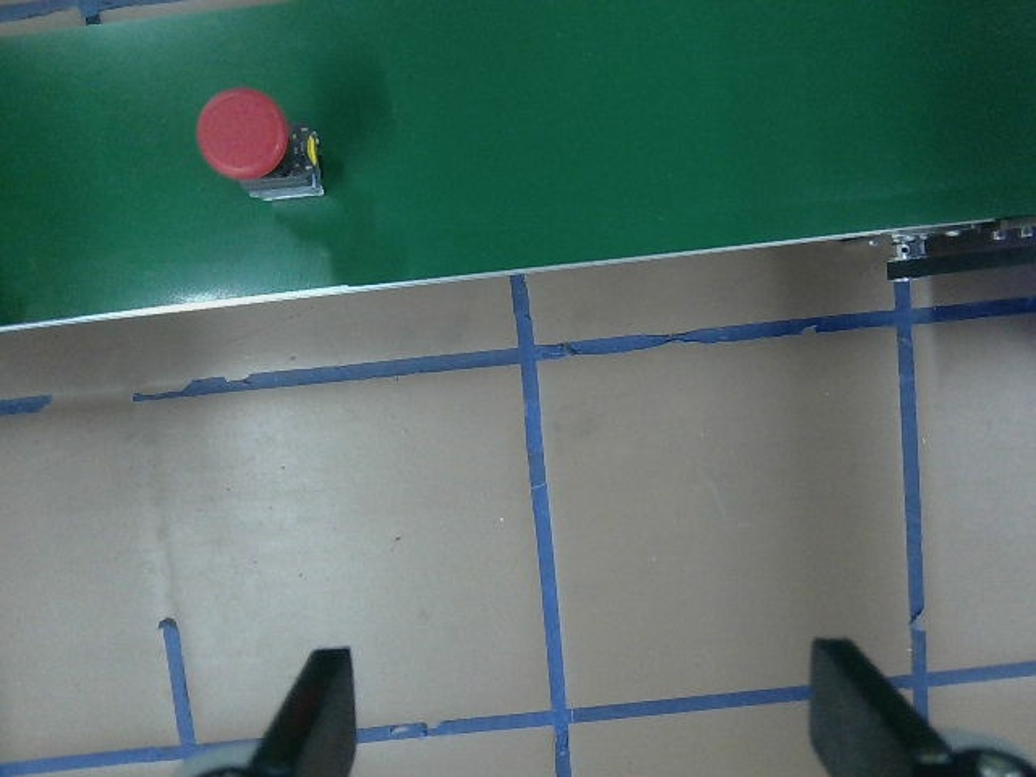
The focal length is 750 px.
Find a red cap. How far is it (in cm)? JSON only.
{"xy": [243, 128], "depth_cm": 33.6}
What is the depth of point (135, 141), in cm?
39.3
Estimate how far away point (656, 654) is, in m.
0.491
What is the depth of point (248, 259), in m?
0.397
